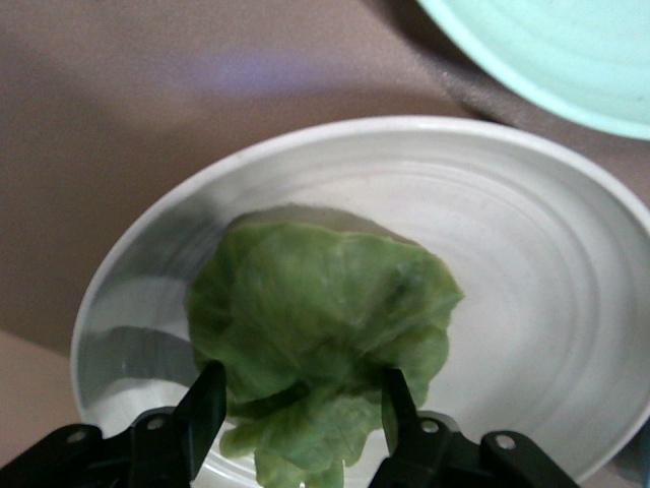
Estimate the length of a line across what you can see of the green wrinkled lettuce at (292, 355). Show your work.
Physical span: about 8.7 cm
Edge pixels: (191, 339), (432, 379)
Apparent span = sqrt((432 - 191)^2 + (379 - 339)^2) = 244 px
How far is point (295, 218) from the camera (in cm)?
11.7
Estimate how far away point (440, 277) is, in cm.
12.7
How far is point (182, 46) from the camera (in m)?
0.096
